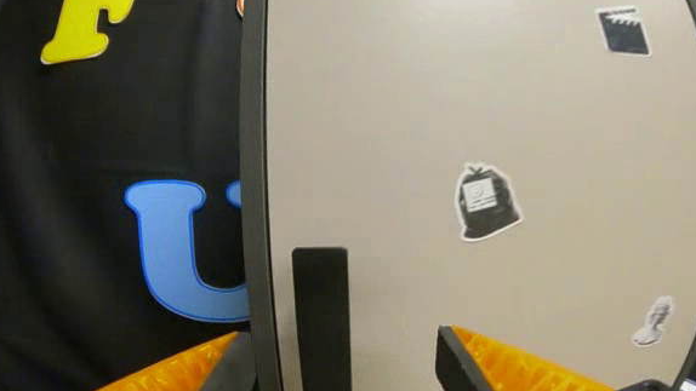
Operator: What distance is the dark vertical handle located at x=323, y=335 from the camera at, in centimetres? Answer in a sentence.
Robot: The dark vertical handle located at x=323, y=335 is at a depth of 22.8 cm.
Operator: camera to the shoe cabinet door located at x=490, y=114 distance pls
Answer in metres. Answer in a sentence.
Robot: Seen from the camera, the shoe cabinet door located at x=490, y=114 lies at a depth of 0.224 m.
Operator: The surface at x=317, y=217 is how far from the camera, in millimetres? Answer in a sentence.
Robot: From where the picture was taken, the surface at x=317, y=217 is about 228 mm away.
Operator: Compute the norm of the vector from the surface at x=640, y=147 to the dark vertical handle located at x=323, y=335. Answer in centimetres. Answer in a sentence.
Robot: Measured point to point, the surface at x=640, y=147 and the dark vertical handle located at x=323, y=335 are 25.5 cm apart.
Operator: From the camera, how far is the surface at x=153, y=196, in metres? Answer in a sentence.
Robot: The camera sees the surface at x=153, y=196 at a depth of 0.649 m.
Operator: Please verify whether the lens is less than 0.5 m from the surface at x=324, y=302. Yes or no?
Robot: yes
